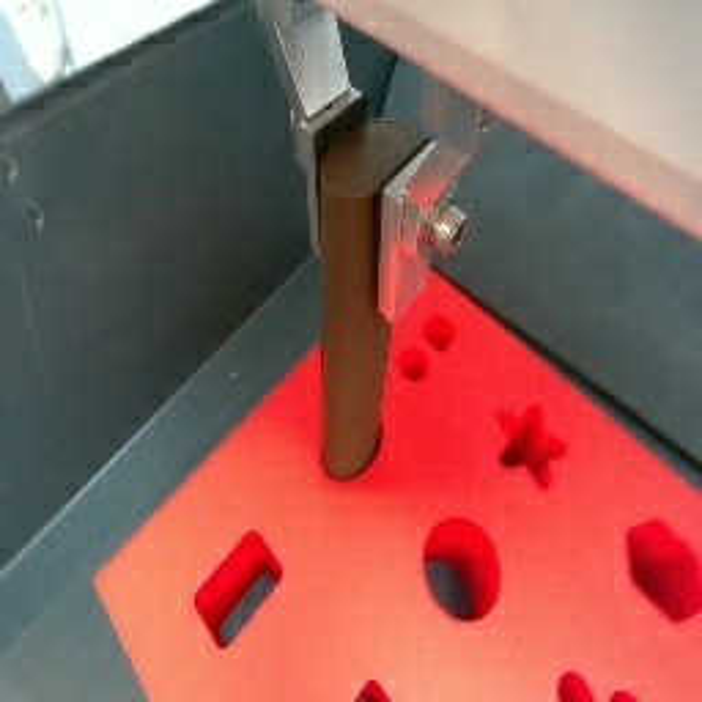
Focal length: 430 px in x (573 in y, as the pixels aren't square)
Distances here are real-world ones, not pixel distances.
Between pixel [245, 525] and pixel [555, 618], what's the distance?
about 14.4 cm
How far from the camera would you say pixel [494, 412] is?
about 23.6 cm
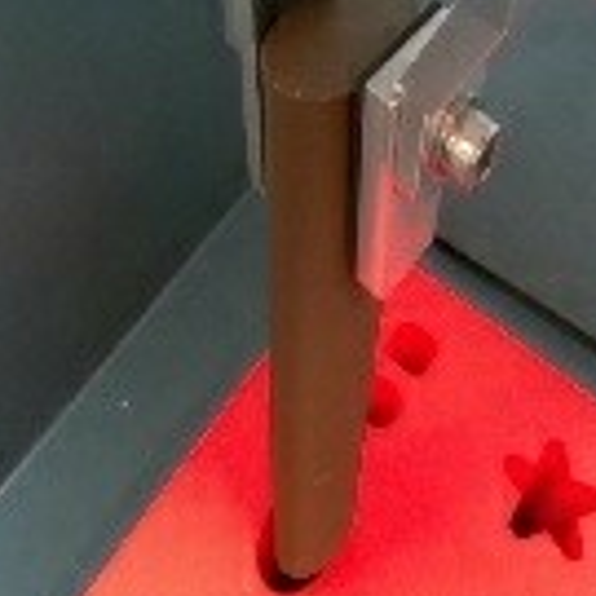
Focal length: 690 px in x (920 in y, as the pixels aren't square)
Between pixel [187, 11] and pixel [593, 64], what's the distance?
about 19.8 cm
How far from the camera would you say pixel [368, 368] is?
about 16.4 cm
